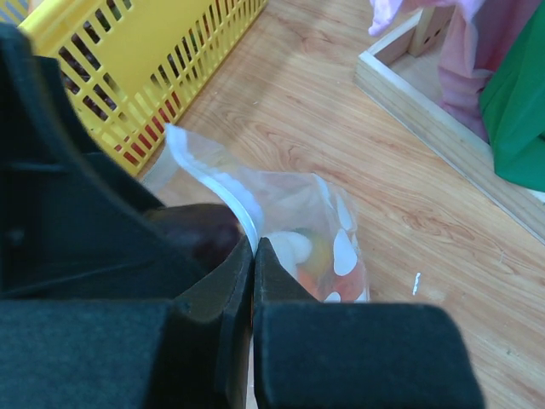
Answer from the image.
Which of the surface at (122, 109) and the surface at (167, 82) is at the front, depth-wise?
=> the surface at (122, 109)
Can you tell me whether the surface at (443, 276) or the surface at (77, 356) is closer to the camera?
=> the surface at (77, 356)
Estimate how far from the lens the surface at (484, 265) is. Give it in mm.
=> around 370 mm
